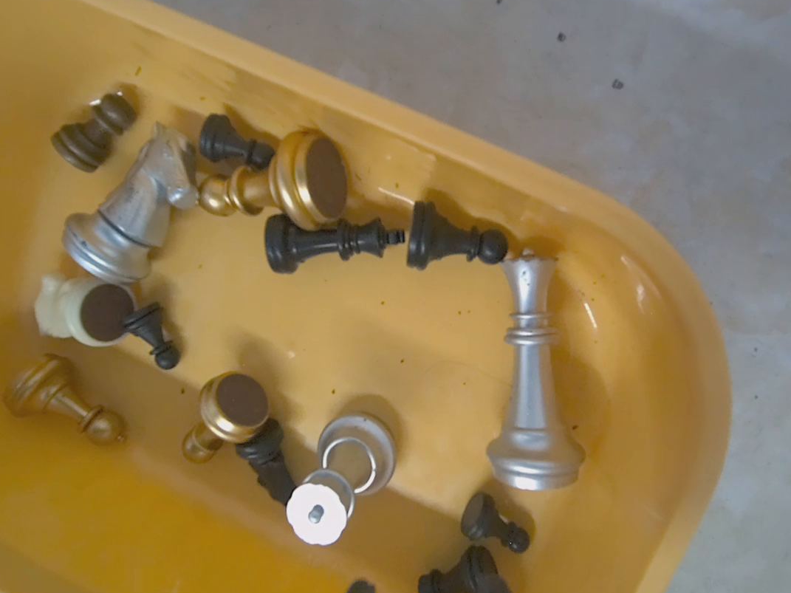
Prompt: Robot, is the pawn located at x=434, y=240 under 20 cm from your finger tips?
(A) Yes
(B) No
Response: (A) Yes

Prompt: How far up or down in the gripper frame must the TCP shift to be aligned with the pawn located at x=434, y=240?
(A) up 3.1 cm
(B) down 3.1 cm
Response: (A) up 3.1 cm

